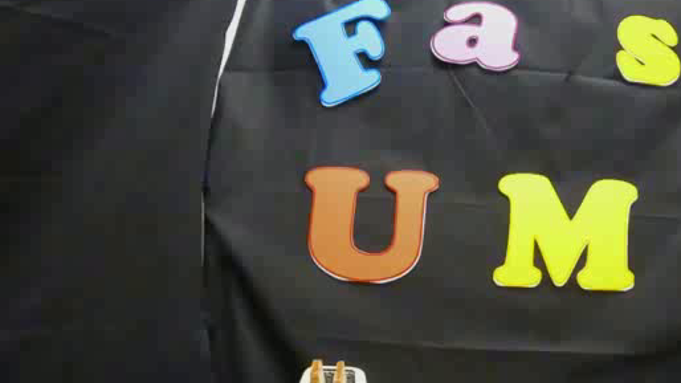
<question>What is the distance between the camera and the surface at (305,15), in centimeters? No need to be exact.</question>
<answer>Approx. 111 centimeters</answer>
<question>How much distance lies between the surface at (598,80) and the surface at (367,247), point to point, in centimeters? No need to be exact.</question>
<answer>Approx. 73 centimeters</answer>
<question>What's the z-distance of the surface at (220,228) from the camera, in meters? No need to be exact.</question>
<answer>Approx. 1.02 meters</answer>
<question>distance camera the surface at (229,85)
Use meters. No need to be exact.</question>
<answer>Approx. 1.10 meters</answer>
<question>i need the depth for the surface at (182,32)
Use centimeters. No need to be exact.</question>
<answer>Approx. 96 centimeters</answer>
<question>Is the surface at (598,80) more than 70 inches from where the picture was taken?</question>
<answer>No</answer>
